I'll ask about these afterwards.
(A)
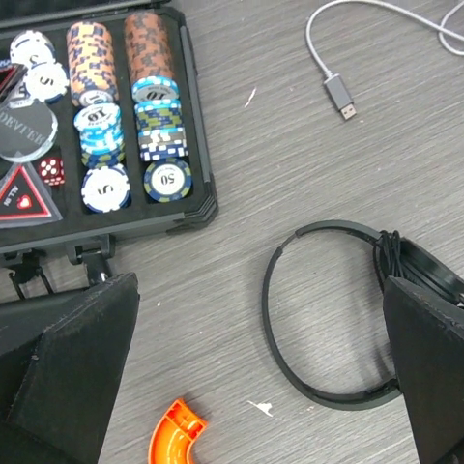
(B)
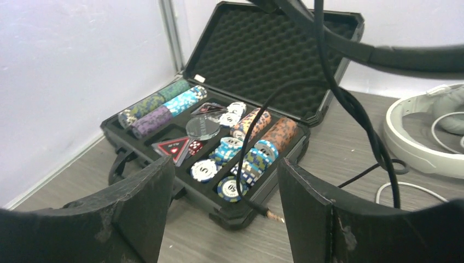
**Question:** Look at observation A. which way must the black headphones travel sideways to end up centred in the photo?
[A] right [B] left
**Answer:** B

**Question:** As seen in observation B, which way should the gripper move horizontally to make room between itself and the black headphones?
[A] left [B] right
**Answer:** A

